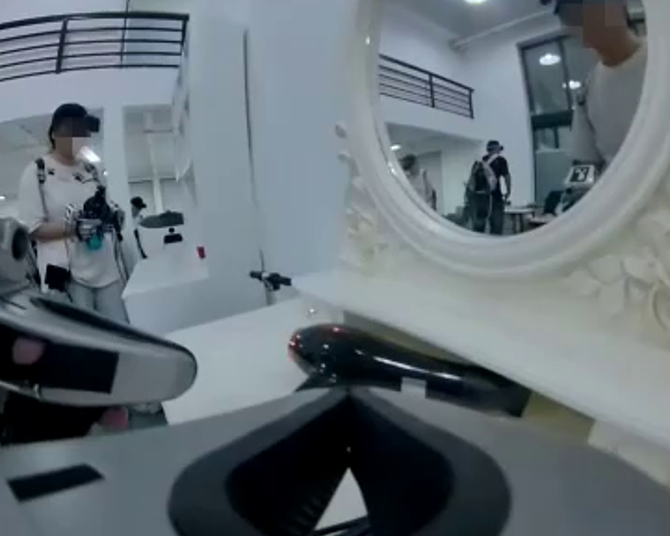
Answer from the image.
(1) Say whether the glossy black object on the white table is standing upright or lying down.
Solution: lying down
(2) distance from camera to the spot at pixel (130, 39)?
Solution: about 2.364 meters
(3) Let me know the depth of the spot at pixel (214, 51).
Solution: about 0.974 meters
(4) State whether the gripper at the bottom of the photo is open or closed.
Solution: The gripper looks closed, with its black fingers meeting in the middle.
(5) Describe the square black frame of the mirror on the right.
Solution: The mirror's frame is oval and white.
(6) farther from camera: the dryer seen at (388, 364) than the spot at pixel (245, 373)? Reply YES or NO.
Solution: NO
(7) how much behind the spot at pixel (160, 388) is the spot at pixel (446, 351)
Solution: about 0.208 meters
